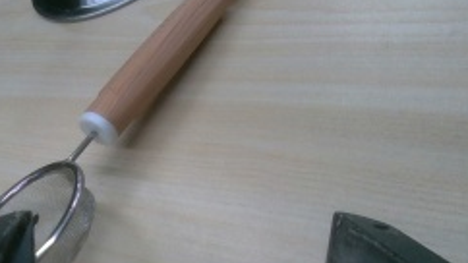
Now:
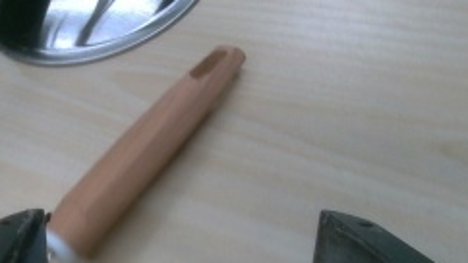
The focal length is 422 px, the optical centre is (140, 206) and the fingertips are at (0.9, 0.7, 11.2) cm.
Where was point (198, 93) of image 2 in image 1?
out of view
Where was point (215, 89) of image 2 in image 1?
out of view
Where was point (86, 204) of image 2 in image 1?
[120, 87]
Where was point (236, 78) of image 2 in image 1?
out of view
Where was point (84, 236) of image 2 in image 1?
[121, 113]
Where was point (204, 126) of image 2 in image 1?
[224, 25]
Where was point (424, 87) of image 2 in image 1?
out of view
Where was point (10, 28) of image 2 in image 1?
out of view
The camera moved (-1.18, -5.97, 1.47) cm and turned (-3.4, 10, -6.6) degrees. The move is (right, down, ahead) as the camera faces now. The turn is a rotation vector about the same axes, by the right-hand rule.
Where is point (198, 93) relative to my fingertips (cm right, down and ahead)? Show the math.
Same point in image 1: out of view, so can't triangulate
Depth ≈ 17.4 cm
Right of the camera = (x − centre x) × depth ÷ focal length = (198 − 140) × 17.4 ÷ 422 = 2.4 cm
Down from the camera = (y − centre y) × depth ÷ focal length = (93 − 206) × 17.4 ÷ 422 = -4.7 cm
From the fingertips = (right, down, depth) − fingertips = (2.4, -4.7, 17.4) − (0.9, 0.7, 11.2) = (1.5, -5.4, 6.2) cm
Between the fingers? no
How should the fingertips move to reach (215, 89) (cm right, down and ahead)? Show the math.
Same point in image 1: out of view, so can't triangulate
Depth ≈ 17.9 cm
Right of the camera = (x − centre x) × depth ÷ focal length = (215 − 140) × 17.9 ÷ 422 = 3.2 cm
Down from the camera = (y − centre y) × depth ÷ focal length = (89 − 206) × 17.9 ÷ 422 = -5.0 cm
From the fingertips = (right, down, depth) − fingertips = (3.2, -5.0, 17.9) − (0.9, 0.7, 11.2) = (2.3, -5.7, 6.7) cm
Between the fingers? no
